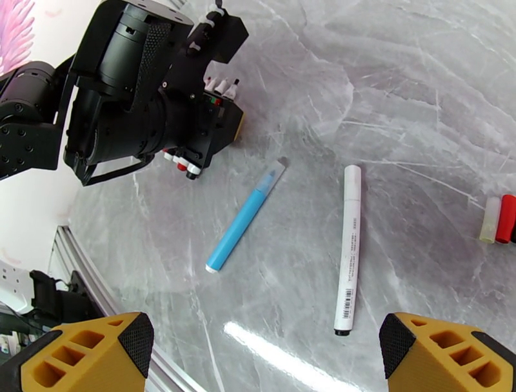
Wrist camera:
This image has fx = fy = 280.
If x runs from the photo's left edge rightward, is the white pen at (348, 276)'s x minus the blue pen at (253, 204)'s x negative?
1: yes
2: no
2
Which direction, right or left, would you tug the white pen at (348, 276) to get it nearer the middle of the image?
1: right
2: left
2
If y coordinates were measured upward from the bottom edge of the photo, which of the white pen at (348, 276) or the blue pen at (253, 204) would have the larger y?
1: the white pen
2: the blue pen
2
